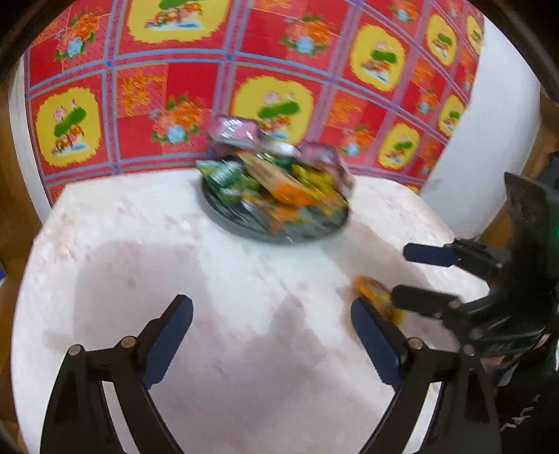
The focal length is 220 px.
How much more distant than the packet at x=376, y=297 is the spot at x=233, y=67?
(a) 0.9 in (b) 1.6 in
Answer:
b
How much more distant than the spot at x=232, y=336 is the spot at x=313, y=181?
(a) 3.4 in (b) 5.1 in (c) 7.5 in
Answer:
a
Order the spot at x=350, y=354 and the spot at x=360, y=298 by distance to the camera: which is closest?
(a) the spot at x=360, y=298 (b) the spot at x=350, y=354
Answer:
a
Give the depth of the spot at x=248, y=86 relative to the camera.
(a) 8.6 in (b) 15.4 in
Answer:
a
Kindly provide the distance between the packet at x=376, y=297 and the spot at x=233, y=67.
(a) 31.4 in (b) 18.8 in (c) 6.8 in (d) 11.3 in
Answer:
d
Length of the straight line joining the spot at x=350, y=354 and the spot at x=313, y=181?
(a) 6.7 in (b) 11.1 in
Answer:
a
